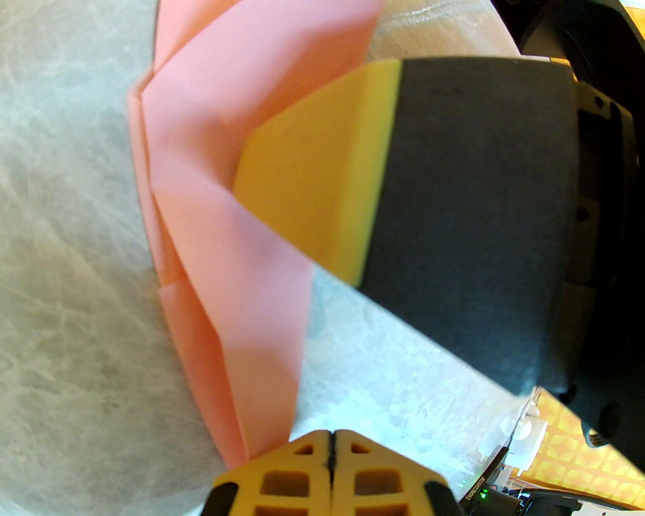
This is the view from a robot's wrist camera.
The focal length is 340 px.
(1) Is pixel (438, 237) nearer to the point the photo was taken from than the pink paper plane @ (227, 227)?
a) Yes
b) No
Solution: a) Yes
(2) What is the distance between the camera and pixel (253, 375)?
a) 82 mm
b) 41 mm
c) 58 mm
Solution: a) 82 mm
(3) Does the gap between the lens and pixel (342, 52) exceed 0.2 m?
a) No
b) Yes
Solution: a) No
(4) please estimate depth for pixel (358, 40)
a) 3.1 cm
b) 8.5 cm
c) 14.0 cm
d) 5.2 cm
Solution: b) 8.5 cm
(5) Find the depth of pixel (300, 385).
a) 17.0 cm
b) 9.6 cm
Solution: b) 9.6 cm
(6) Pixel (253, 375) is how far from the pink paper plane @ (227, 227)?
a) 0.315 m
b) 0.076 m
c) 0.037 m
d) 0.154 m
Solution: c) 0.037 m
